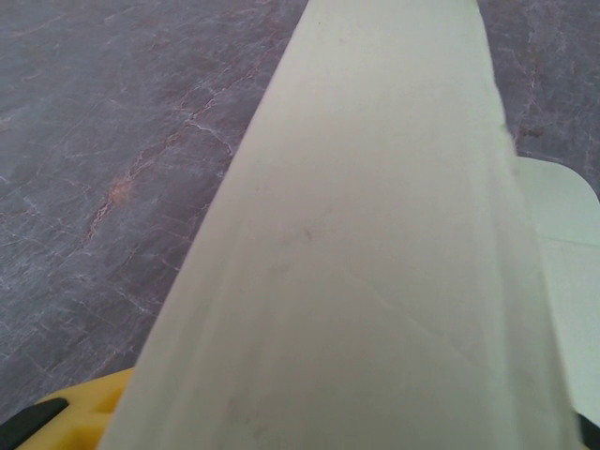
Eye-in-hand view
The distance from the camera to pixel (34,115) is 227 millimetres.
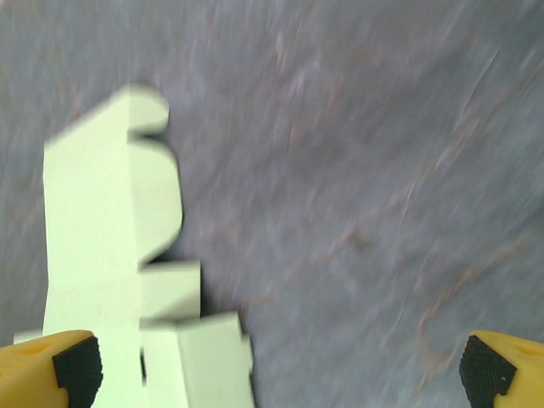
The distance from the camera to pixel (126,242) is 275 millimetres.
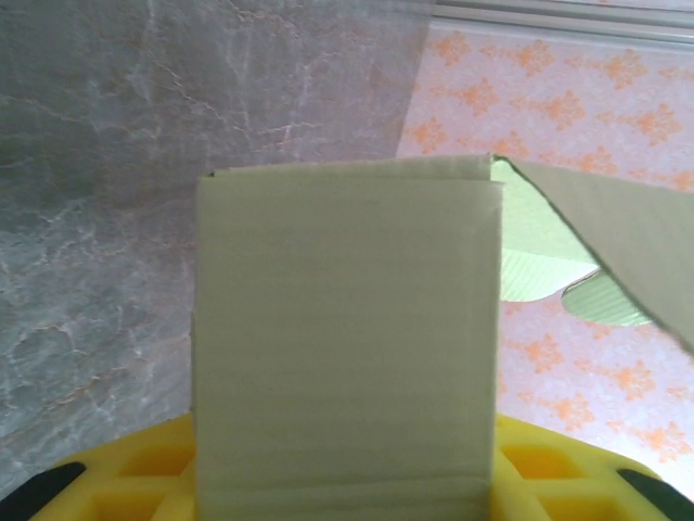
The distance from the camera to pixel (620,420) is 581 millimetres.
